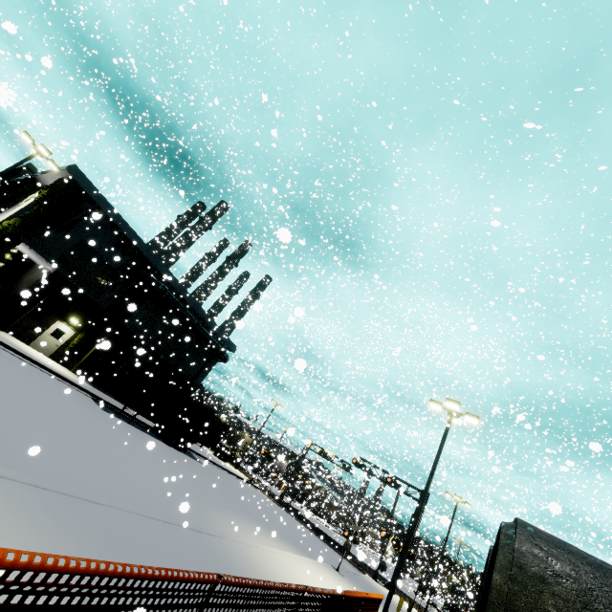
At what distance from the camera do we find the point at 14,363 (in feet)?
50.0

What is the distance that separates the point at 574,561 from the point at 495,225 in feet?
13.2

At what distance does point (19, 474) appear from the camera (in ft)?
18.6

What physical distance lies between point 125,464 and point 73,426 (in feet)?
8.46

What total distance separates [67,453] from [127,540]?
461 centimetres

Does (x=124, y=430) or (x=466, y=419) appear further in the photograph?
(x=124, y=430)

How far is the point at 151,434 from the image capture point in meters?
22.9

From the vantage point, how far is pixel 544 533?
10.2ft

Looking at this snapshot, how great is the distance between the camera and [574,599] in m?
2.44

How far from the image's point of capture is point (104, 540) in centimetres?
557

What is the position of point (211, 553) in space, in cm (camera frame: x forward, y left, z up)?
(837, 258, -676)

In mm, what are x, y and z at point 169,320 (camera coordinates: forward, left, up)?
(29219, 13011, -1415)

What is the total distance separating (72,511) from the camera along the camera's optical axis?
5789 millimetres

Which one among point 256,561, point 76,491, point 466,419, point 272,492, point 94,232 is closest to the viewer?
point 76,491

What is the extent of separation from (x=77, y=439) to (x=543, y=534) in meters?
13.3

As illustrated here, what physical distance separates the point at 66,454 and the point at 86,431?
408 cm

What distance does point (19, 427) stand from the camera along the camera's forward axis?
28.0ft

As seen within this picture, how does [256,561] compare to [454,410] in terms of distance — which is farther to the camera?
[454,410]

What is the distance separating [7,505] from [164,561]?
3191 mm

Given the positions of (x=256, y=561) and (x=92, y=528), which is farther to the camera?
(x=256, y=561)

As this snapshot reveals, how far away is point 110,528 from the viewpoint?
6.11m

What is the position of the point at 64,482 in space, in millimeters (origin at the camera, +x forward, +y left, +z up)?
(7320, 5776, -4221)

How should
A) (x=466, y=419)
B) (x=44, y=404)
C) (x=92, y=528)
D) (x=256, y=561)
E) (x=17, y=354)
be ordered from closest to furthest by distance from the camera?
(x=92, y=528)
(x=256, y=561)
(x=44, y=404)
(x=466, y=419)
(x=17, y=354)
